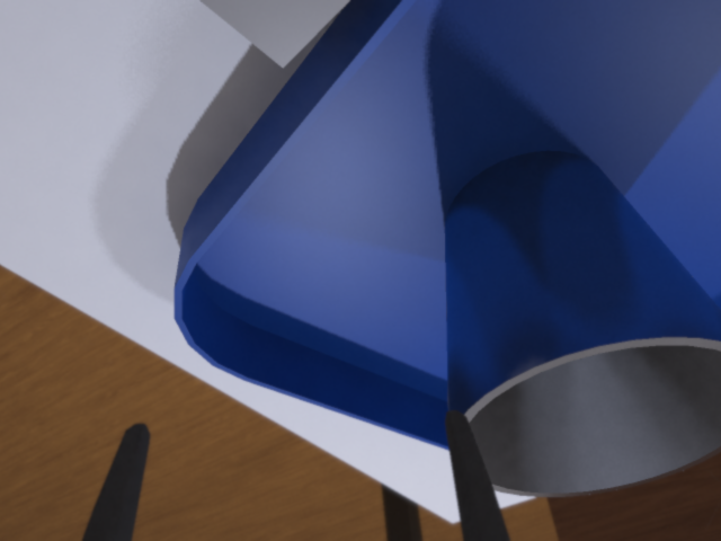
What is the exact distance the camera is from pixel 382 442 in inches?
14.41

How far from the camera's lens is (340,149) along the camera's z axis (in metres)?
0.209

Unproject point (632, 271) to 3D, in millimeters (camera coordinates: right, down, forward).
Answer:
(70, 0, 167)

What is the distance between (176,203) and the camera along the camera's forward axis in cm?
22.5

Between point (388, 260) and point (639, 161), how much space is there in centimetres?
9.5

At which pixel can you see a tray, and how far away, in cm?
[466, 105], 20.1 cm

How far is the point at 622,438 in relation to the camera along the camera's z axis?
21.5 centimetres

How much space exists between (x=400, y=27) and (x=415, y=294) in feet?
0.384

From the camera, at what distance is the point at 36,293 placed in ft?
5.168

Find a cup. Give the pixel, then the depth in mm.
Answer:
(572, 298), 162 mm

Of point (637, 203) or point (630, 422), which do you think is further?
point (637, 203)

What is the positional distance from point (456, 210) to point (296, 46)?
0.091 meters

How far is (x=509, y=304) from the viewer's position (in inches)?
6.78

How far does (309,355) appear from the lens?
0.286 m

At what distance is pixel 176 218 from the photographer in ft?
0.754

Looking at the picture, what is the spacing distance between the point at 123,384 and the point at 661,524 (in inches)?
63.55

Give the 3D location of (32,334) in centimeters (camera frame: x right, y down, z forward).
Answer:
(-87.8, 17.0, 169.0)

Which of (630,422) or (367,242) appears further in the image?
(367,242)

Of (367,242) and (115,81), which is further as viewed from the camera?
(367,242)
